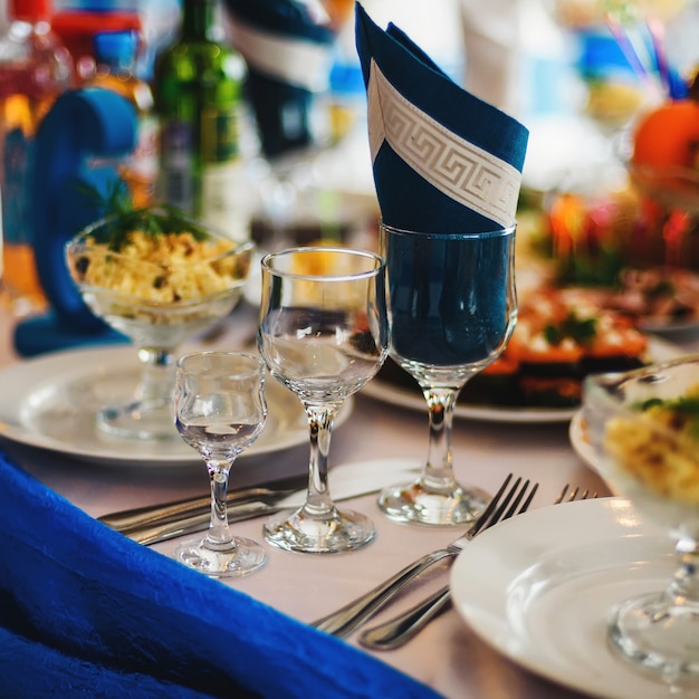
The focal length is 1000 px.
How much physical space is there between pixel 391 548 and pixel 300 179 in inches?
45.5

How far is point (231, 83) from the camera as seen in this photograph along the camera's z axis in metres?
1.33

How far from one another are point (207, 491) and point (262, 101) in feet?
3.15

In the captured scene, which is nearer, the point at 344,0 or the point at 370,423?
the point at 370,423

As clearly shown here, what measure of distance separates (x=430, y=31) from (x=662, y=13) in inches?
65.7

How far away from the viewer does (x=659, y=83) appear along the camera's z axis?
4.77 feet

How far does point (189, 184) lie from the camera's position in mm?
1277

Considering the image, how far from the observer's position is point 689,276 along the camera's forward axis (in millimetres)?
1390

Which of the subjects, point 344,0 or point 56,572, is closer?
point 56,572

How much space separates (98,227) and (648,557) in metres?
0.54

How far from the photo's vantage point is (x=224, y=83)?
1.32 m

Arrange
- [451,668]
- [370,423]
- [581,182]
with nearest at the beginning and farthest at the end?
[451,668] < [370,423] < [581,182]

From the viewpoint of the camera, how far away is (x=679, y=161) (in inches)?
48.1

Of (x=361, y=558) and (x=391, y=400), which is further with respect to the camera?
(x=391, y=400)

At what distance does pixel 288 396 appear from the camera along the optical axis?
3.14ft

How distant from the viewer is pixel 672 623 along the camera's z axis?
545 millimetres

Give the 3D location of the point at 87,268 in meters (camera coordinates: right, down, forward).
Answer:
(-0.23, -0.07, 0.86)

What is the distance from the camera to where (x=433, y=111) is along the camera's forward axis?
66 cm

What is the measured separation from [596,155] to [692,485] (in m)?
1.95

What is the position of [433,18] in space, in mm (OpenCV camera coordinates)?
(323, -1268, 3822)

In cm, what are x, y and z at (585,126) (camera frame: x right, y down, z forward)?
(64, -60, 270)

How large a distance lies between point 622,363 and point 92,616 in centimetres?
57

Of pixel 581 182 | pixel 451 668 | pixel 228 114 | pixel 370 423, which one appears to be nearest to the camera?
pixel 451 668
